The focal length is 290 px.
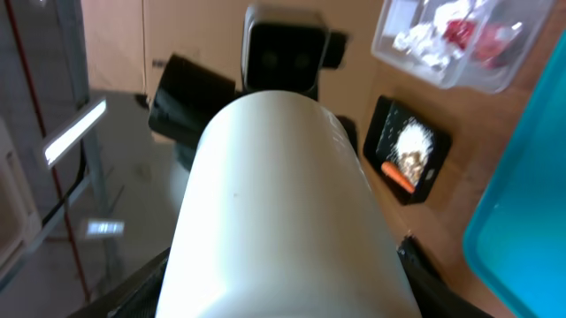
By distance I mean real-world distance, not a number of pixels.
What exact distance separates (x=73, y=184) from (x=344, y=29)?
13.539ft

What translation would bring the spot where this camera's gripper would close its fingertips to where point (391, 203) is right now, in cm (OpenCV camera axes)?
(28.7, 8.4, 64.7)

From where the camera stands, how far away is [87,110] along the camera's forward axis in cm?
310.5

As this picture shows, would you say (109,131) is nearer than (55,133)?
No

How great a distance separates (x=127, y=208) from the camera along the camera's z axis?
442.2 centimetres

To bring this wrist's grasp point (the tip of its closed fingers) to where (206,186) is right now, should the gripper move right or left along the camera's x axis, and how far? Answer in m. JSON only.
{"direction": "left", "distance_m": 0.021}

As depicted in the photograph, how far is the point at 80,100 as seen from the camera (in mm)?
3304

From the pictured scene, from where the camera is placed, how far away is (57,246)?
12.941 feet

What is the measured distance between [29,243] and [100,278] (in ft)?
9.397

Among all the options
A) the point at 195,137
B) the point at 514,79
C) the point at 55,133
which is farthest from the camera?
the point at 55,133

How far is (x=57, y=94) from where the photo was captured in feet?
10.549

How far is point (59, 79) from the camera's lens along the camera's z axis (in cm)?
314.7

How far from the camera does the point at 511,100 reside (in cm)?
44.7

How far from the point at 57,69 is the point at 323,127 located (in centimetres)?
397.6

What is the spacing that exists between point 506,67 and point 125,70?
0.866m

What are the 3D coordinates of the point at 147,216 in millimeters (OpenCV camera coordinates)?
(-2118, 943, 4543)

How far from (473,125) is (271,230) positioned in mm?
573

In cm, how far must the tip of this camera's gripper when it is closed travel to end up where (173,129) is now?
18.3

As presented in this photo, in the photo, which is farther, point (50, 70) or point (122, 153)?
point (122, 153)

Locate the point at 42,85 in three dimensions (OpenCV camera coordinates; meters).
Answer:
(-2.622, -0.800, 3.134)

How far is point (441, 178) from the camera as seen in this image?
57.7 centimetres

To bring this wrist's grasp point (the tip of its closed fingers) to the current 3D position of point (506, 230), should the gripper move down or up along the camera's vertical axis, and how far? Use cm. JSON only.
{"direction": "down", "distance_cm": 7.8}

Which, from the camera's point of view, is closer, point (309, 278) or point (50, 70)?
point (309, 278)

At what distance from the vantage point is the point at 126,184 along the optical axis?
13.893 ft

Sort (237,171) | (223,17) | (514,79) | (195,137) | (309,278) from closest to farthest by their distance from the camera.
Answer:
(309,278) → (237,171) → (195,137) → (514,79) → (223,17)

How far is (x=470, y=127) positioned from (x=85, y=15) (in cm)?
92.3

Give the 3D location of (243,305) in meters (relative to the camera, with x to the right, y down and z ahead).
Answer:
(-0.007, 0.030, 0.057)
